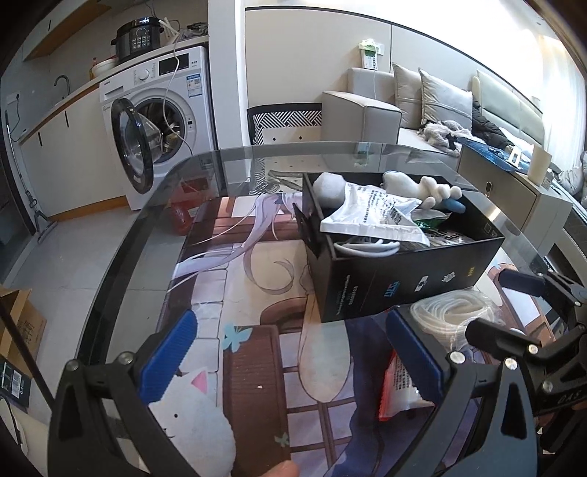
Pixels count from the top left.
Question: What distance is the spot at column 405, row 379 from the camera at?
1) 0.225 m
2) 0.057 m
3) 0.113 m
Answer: 3

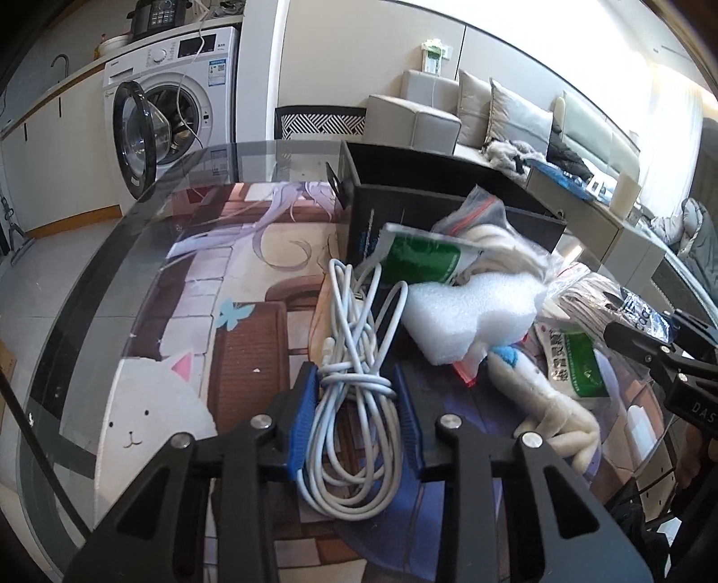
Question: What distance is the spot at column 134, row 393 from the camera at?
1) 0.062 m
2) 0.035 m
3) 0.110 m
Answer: 3

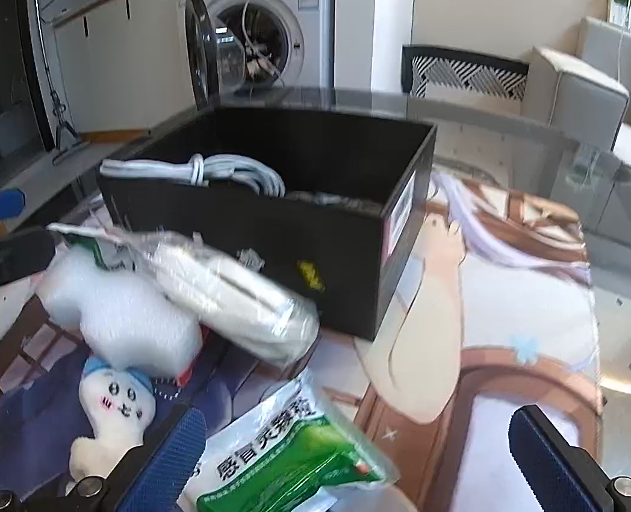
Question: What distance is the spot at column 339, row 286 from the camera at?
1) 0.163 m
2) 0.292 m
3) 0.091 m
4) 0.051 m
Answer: 1

